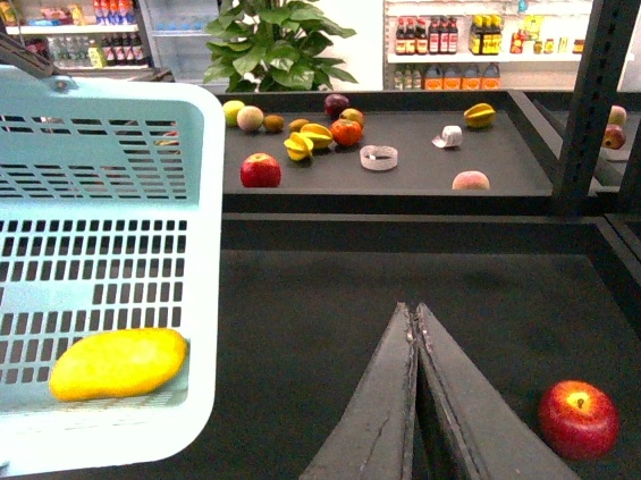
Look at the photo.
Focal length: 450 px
Counting only the direction the gripper points, the basket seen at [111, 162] is ahead of the jaw tips by 33.4 cm.
Aligning the TCP with the basket requires a shift to the left.
